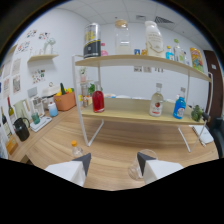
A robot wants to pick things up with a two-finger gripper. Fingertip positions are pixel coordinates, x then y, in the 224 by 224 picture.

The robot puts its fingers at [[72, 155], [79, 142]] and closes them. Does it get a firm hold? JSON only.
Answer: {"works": true}

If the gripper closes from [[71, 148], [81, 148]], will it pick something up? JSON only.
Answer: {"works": true}

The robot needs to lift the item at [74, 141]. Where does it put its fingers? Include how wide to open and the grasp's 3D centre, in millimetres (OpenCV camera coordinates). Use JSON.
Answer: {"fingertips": [[71, 150], [81, 146]], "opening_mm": 39, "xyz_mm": [-116, 119, 251]}

